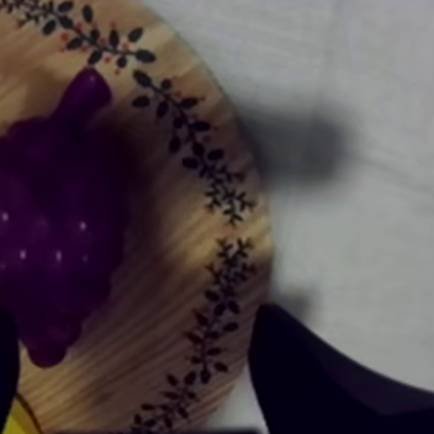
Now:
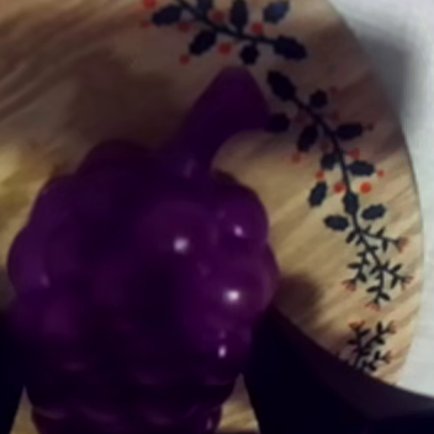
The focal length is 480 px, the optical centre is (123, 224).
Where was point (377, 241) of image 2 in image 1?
[223, 175]
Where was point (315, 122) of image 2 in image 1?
[165, 99]
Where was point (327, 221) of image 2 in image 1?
[183, 162]
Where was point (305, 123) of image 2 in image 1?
[159, 100]
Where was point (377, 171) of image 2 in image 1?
[213, 127]
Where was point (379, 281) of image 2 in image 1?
[230, 206]
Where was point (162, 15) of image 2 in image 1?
[71, 44]
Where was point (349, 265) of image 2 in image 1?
[205, 194]
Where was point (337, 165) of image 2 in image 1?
[184, 125]
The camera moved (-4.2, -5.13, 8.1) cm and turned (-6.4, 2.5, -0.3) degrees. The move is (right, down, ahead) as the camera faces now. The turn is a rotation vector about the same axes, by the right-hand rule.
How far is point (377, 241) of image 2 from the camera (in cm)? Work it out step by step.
In image 1: (223, 175)
Lens distortion: too large to triangulate
Depth ≈ 13.2 cm
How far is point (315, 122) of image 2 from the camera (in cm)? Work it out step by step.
In image 1: (165, 99)
Lens distortion: too large to triangulate
Depth ≈ 12.2 cm
